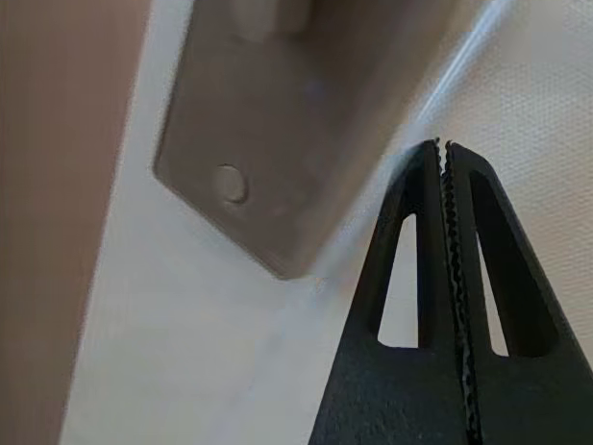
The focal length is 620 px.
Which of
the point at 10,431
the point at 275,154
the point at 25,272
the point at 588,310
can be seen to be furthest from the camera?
the point at 10,431

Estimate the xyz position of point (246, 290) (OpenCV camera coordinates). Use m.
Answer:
(-0.019, 0.026, 0.249)

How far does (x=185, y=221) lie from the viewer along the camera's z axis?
25.9 cm

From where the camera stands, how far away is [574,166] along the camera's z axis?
149 mm

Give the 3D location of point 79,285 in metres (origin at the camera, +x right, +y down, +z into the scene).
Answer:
(-0.204, 0.059, 0.627)

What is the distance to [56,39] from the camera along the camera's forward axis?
1.700 ft

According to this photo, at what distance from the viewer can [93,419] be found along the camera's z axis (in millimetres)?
377

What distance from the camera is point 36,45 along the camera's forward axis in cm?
54.0

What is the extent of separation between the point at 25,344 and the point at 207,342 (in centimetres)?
53.9

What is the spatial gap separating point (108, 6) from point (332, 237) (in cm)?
33.8

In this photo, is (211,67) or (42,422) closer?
(211,67)

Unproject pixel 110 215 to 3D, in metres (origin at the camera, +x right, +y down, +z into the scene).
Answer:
(-0.083, -0.004, 0.294)

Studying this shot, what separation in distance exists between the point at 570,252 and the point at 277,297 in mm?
115

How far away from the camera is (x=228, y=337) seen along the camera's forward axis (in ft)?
0.88

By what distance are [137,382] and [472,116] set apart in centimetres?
23.6

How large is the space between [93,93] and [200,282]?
297 mm

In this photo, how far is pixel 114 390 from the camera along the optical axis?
0.35 metres

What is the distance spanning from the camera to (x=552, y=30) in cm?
14.1

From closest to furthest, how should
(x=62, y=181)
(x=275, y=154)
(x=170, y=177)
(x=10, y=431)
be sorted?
1. (x=275, y=154)
2. (x=170, y=177)
3. (x=62, y=181)
4. (x=10, y=431)

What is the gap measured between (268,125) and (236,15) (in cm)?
3.3

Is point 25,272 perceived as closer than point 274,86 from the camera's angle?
No

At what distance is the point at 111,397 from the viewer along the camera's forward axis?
1.166ft
